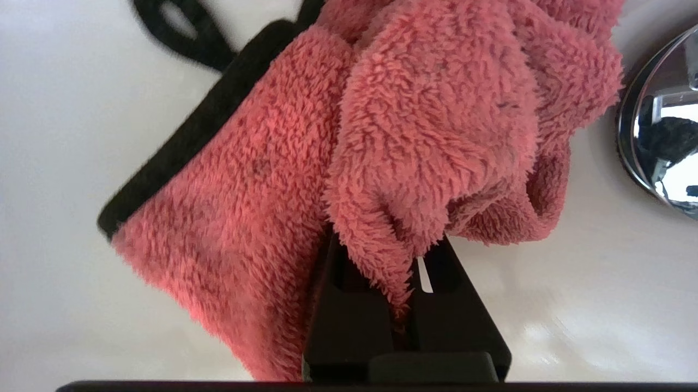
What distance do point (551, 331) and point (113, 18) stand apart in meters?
0.232

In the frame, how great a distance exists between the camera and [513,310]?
0.150 metres

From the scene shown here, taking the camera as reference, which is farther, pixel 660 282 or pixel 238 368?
pixel 238 368

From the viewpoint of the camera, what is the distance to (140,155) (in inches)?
6.62

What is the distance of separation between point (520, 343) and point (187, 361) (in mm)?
162

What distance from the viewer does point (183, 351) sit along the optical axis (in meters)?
0.181

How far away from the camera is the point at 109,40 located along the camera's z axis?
0.157 m

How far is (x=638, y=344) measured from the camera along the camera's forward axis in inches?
5.60

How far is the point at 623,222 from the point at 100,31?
231 millimetres

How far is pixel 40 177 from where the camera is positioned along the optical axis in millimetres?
159

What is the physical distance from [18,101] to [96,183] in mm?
45

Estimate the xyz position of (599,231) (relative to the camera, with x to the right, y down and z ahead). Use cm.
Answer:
(9.7, 1.2, 13.7)

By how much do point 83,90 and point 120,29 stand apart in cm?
3.2

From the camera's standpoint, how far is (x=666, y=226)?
13.1 centimetres

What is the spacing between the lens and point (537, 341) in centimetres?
15.0

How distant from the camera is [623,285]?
0.138m

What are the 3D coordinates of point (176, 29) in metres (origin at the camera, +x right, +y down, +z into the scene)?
(-0.077, -0.077, 0.158)

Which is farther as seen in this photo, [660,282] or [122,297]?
[122,297]

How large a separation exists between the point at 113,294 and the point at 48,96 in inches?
3.75

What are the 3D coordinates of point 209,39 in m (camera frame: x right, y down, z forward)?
(-0.063, -0.072, 0.158)
